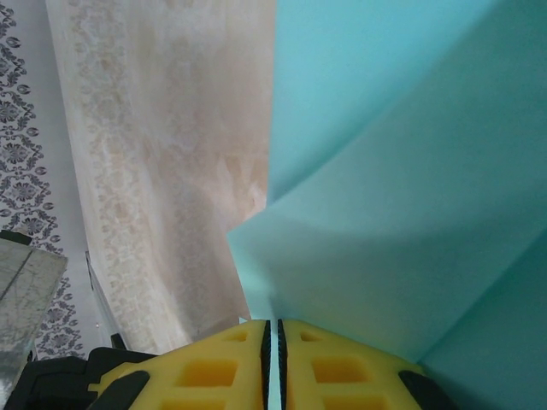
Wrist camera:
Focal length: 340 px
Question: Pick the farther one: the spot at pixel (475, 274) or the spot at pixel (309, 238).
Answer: the spot at pixel (309, 238)

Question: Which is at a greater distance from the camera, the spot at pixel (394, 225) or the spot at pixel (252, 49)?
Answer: the spot at pixel (252, 49)

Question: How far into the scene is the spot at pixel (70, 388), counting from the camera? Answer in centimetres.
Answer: 12.1cm

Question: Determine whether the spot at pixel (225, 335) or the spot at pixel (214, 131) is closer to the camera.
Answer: the spot at pixel (225, 335)

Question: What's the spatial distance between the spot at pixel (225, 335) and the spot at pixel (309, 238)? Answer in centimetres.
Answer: 3.1cm

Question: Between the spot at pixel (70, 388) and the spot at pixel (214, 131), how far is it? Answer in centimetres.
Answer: 10.7cm

